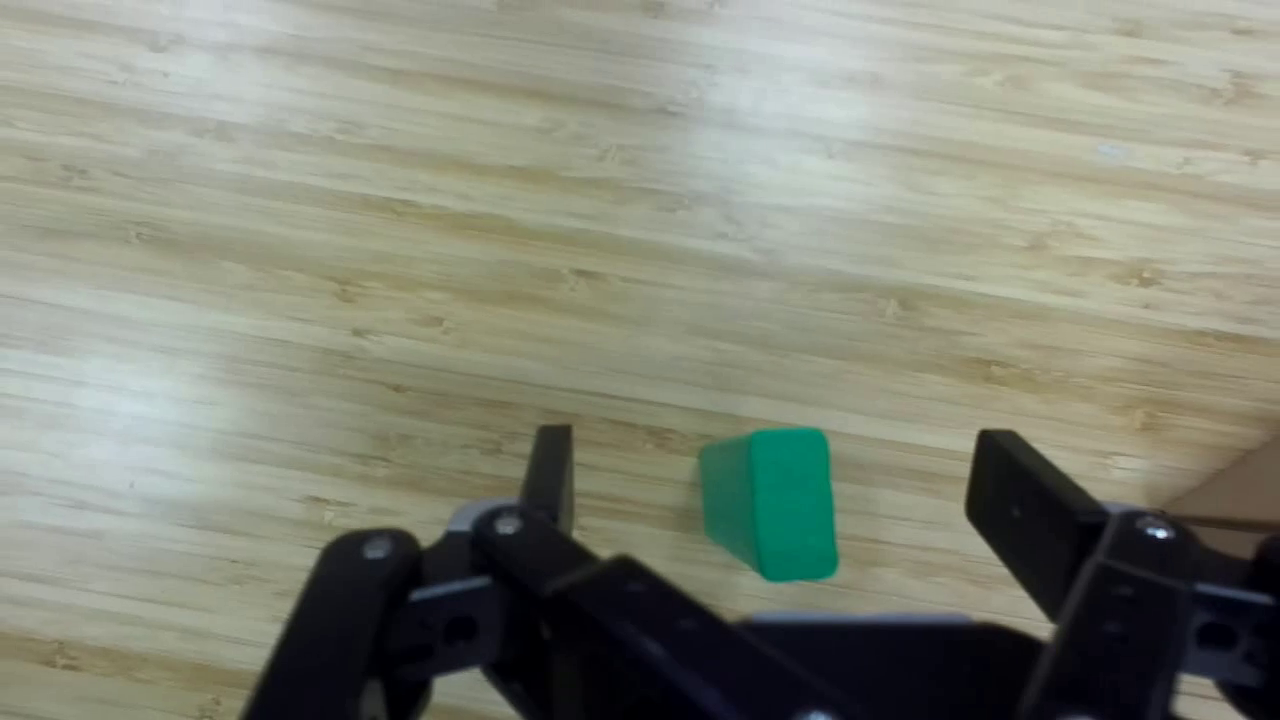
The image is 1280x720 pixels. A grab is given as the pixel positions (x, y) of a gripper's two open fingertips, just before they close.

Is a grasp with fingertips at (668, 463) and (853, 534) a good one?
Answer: Yes

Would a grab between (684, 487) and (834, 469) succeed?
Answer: Yes

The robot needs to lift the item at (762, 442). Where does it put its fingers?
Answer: [[677, 497], [844, 492]]

